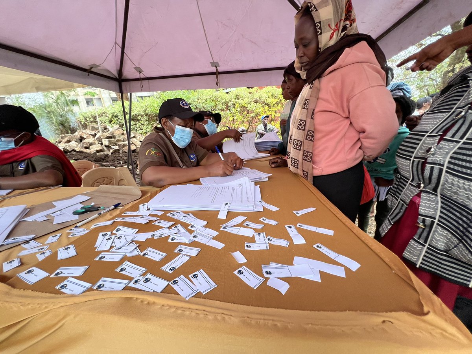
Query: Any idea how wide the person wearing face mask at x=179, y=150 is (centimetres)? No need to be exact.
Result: 50 cm
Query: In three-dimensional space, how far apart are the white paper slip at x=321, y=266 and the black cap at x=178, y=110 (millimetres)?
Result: 1229 mm
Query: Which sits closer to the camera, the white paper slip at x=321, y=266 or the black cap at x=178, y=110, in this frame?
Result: the white paper slip
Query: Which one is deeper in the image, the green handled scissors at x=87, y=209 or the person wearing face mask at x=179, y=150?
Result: the person wearing face mask
